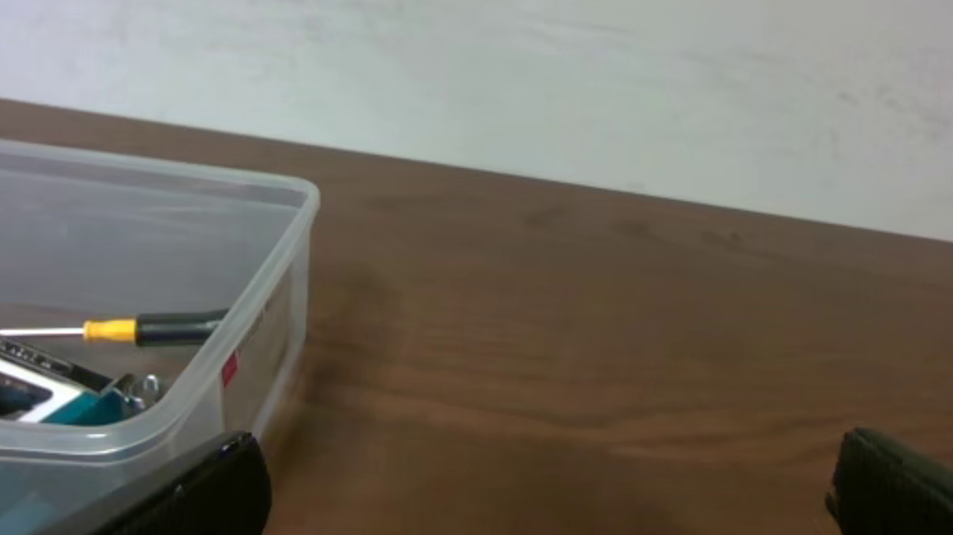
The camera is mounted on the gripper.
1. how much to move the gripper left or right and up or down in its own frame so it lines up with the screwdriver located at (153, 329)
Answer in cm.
Move 20 cm to the left and 9 cm down.
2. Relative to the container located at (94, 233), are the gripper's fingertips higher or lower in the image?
In the image, the gripper's fingertips appear lower than the container located at (94, 233).
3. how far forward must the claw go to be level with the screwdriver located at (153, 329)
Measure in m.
0.19 m in the pointing direction.
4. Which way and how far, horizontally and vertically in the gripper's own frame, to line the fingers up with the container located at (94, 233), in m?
The sideways and vertical offset from the gripper's axis to the container located at (94, 233) is 0.25 m to the left and 0.05 m down.
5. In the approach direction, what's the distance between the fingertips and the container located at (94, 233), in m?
0.23 m ahead.
